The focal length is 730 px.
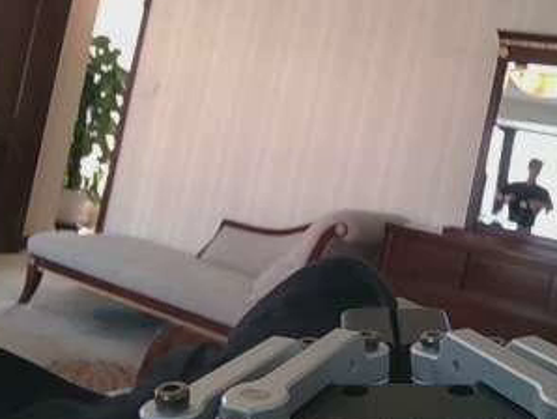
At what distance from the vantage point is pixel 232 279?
12.411 feet

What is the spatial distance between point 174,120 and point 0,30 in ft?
4.468

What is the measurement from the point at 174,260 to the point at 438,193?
142.7 cm

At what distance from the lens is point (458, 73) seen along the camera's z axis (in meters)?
3.585

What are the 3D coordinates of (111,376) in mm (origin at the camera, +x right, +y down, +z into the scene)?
(-693, 695, 3208)

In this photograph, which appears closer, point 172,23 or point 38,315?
point 38,315

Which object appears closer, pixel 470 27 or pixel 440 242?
pixel 440 242

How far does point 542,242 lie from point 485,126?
0.618 m

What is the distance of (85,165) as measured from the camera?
5.431 m

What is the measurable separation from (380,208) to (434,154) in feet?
1.319

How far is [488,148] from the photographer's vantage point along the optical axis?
11.323 ft

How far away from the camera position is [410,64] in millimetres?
3724

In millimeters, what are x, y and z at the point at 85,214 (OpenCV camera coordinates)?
(-1375, 23, 5420)

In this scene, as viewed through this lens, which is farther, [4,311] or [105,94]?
[105,94]

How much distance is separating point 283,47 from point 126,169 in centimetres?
130.9

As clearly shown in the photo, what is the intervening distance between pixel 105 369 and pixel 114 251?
806mm

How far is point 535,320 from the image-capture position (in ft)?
9.496

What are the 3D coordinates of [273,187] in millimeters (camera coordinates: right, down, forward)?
(-22, -125, 4136)

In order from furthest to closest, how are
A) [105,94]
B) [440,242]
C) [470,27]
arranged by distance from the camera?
1. [105,94]
2. [470,27]
3. [440,242]

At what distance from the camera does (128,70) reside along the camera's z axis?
4737 millimetres

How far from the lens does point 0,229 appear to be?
16.831ft

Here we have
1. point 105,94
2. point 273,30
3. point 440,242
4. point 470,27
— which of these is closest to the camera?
point 440,242

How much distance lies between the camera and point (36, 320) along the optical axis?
150.32 inches
